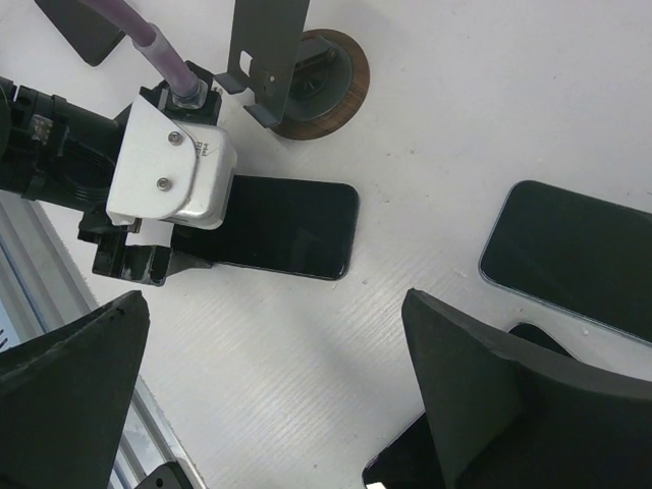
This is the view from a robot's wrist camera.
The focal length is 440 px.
Q: The gripper tips — how far from the phone @ (607,260)? Roughly is fine. Tell me briefly.
A: 22 centimeters.
